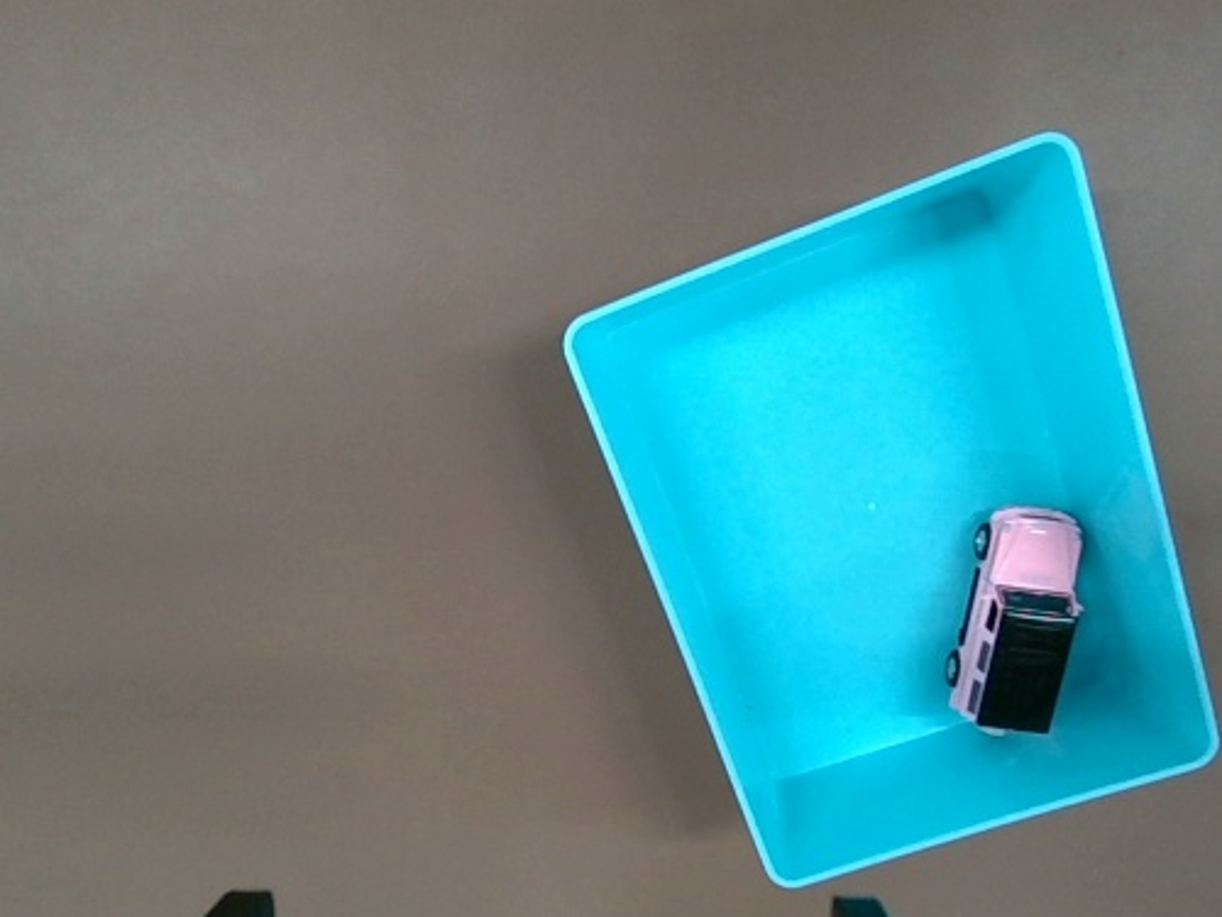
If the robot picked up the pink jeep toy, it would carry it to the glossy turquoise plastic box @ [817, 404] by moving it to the left in the frame.
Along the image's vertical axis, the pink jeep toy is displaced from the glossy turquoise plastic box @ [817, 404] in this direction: down.
